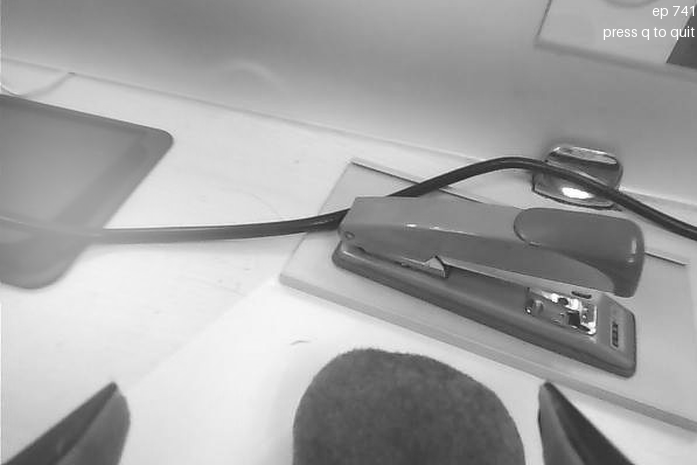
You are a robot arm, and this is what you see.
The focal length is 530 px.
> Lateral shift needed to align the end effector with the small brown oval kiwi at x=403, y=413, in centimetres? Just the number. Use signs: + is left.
-1.5
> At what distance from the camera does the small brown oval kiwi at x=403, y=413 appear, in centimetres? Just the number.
14.5
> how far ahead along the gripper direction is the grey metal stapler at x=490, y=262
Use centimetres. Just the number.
10.4
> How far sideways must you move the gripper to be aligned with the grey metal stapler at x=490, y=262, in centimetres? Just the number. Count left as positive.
-5.1
